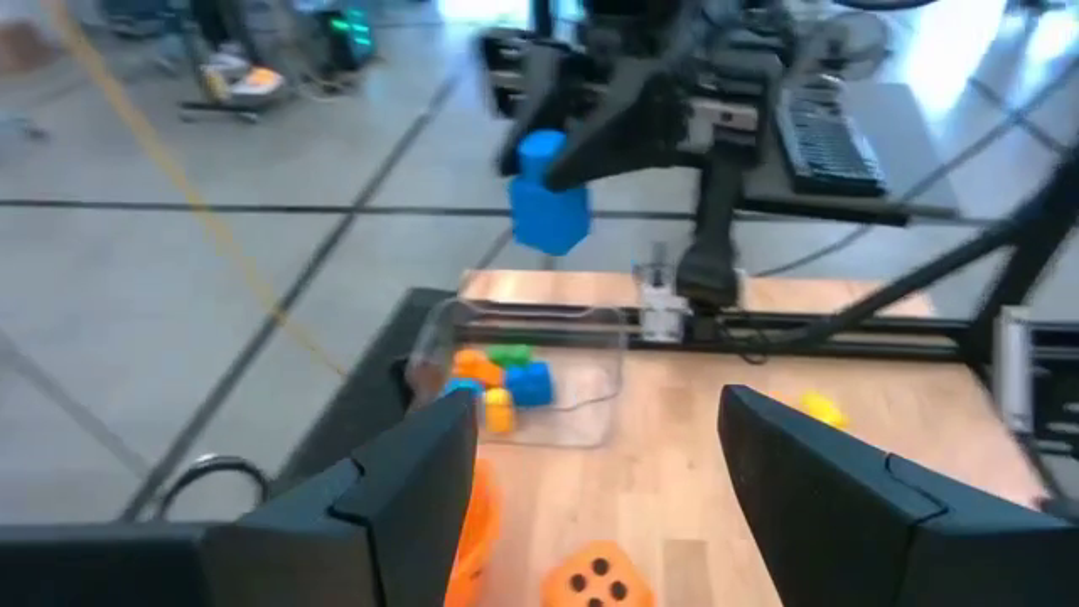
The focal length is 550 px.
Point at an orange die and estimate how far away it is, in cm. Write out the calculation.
Pixel: (597, 579)
Edge pixels: (548, 574), (638, 574)
Size in pixels = 638 - 548 = 90 px
Actual size: about 8.0 cm
Depth = focal length * actual size / size in pixels = 550 * 8.0 / 90 = 48.9 cm
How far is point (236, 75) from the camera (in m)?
4.027
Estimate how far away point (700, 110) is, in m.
0.283
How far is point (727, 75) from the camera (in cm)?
28.1
